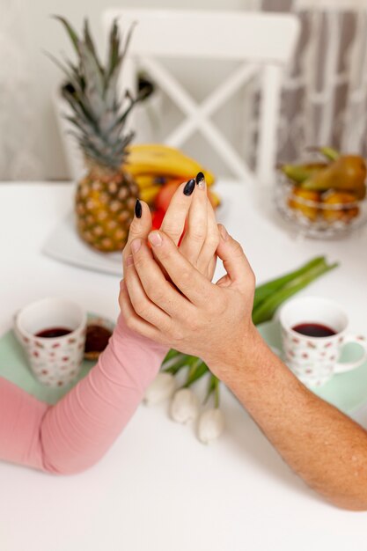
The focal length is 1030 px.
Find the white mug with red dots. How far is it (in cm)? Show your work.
Position in the image: (52, 339)
Opposite edges: (46, 298), (60, 385)
Apparent size = sqrt((60 - 46)^2 + (385 - 298)^2) = 88 px
Physical size ≈ 9.9 cm
Depth = focal length * physical size / apparent size = 1030 * 9.9 / 88 = 115.9 cm
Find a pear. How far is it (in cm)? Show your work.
Position in the image: (301, 171)
Opposite edges: (283, 172), (326, 165)
Apparent size = sqrt((326 - 283)^2 + (172 - 165)^2) = 44 px
Physical size ≈ 6.0 cm
Depth = focal length * physical size / apparent size = 1030 * 6.0 / 44 = 140.5 cm
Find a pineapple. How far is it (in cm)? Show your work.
Position in the image: (99, 140)
Opposite edges: (85, 20), (110, 251)
Apparent size = sqrt((110 - 85)^2 + (251 - 20)^2) = 232 px
Physical size ≈ 30.1 cm
Depth = focal length * physical size / apparent size = 1030 * 30.1 / 232 = 133.6 cm
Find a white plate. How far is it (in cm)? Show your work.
Position in the image: (84, 253)
Opposite edges: (44, 253), (223, 223)
Apparent size = sqrt((223 - 44)^2 + (253 - 223)^2) = 181 px
Physical size ≈ 24.7 cm
Depth = focal length * physical size / apparent size = 1030 * 24.7 / 181 = 140.6 cm
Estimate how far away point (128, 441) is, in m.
1.109
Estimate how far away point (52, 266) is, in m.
1.383
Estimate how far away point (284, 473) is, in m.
1.078
